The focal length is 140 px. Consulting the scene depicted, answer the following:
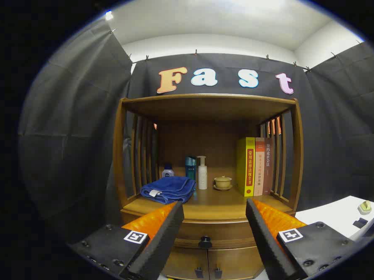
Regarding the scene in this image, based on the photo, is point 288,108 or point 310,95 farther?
point 310,95

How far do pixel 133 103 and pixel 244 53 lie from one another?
1404 millimetres

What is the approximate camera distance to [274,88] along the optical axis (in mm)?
972

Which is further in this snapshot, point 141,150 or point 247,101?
point 141,150

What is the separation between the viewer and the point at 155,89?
1.143m

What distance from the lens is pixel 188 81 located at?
43.53 inches

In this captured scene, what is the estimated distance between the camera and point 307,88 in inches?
35.58

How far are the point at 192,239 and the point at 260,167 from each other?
40.0 centimetres

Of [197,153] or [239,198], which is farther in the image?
[197,153]

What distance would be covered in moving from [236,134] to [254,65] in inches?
38.68

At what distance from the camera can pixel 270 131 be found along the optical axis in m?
0.506

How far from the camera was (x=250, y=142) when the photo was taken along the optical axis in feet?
1.628

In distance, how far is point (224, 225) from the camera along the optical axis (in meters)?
0.304

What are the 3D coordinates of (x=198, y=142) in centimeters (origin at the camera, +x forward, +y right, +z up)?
(73.2, 6.0, -1.5)

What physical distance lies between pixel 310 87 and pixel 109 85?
1954 millimetres

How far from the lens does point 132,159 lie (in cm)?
52.7

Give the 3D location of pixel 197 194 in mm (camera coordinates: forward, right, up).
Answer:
(533, 38, -265)
